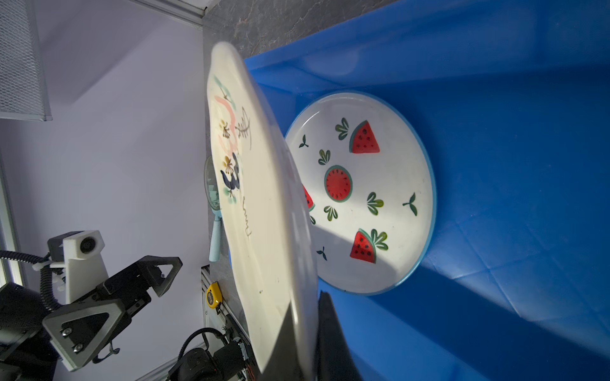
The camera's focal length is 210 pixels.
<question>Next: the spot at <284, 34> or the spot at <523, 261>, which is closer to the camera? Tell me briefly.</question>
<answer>It's the spot at <523, 261>.</answer>
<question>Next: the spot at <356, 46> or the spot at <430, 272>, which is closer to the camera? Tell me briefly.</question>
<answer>It's the spot at <356, 46>.</answer>
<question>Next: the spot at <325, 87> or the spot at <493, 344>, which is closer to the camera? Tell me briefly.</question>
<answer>It's the spot at <493, 344>.</answer>
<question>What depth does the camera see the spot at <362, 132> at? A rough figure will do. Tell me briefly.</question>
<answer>Roughly 22 cm.</answer>
